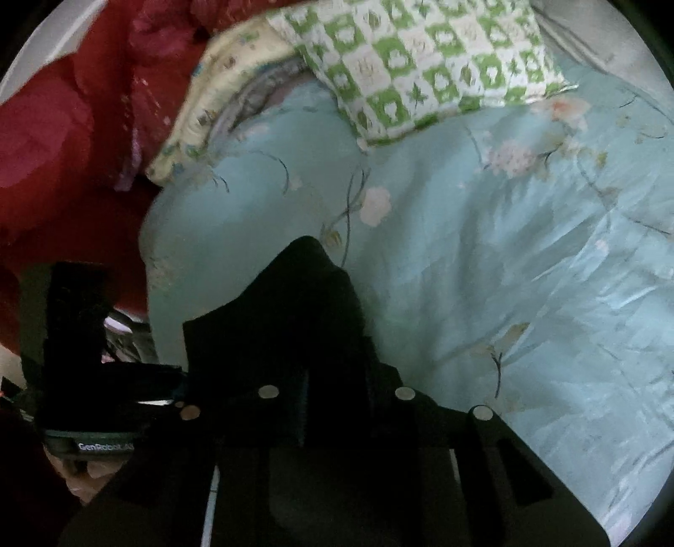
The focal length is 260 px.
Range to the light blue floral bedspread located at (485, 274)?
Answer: approximately 145 mm
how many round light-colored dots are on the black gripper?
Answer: four
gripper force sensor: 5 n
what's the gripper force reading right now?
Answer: 5 n
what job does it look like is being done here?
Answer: probably tidying or making a bed
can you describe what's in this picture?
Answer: a black gripper is held over a light blue floral bed cover, with a green and white checked pillow-like item at the top and red and pale yellow bedding at the upper left.
